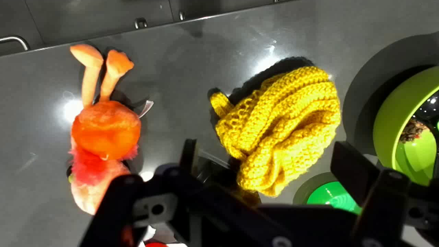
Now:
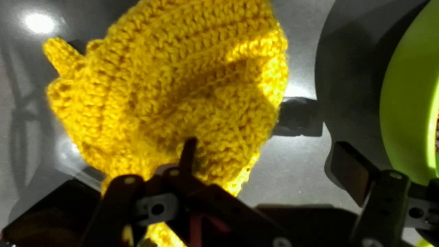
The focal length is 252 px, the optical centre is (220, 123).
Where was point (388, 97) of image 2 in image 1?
[379, 127]
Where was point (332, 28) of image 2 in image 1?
[355, 86]
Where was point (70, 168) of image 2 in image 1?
[209, 156]
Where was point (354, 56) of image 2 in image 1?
[363, 99]
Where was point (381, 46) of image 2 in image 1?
[376, 94]
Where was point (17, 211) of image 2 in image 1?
hidden
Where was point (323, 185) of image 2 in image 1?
hidden
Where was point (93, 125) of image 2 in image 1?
[247, 141]
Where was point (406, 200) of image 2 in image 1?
on the gripper
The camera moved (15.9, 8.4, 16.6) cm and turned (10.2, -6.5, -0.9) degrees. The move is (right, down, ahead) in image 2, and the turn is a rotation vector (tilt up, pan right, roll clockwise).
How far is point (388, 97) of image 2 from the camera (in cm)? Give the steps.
In image 1: (379, 127)
Lens distortion: small
Corrected for the turn = (379, 127) rotated by (-10.2, 6.5, 0.9) degrees = (426, 178)
Parallax in y = 178 - 97 = 81 px
Pixels from centre = 178 - 123 = 55 px
Depth = (focal length × move down - pixels from centre × move ahead) / parallax = (252 × 8.4 - 55 × 16.6) / 81 = (2116.8 - 913) / 81 = 1203.8 / 81 = 14.9 cm
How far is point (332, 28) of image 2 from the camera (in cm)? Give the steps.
In image 1: (355, 86)
Lens distortion: small
Corrected for the turn = (355, 86) rotated by (-10.2, 6.5, 0.9) degrees = (393, 133)
Parallax in y = 133 - 28 = 105 px
Pixels from centre = 133 - 123 = 10 px
Depth = (focal length × move down - pixels from centre × move ahead) / parallax = (252 × 8.4 - 10 × 16.6) / 105 = (2116.8 - 166) / 105 = 1950.8 / 105 = 18.6 cm
